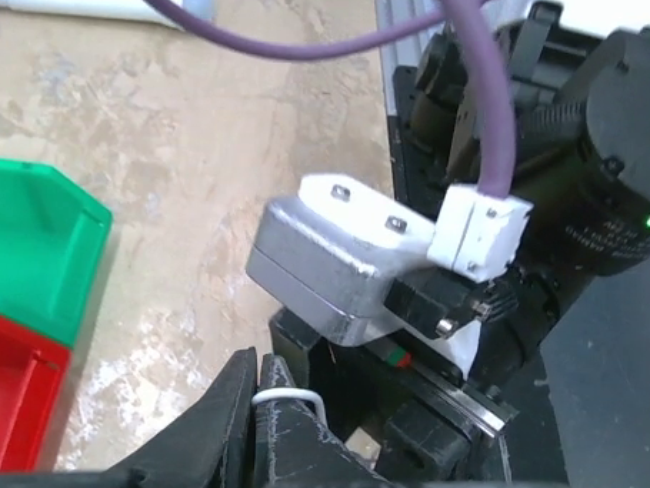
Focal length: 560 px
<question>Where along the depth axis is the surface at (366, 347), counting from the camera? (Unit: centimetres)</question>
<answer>18.6 cm</answer>
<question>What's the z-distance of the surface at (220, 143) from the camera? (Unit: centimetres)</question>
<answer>54.4 cm</answer>
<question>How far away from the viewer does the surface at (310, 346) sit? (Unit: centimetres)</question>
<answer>18.7 cm</answer>
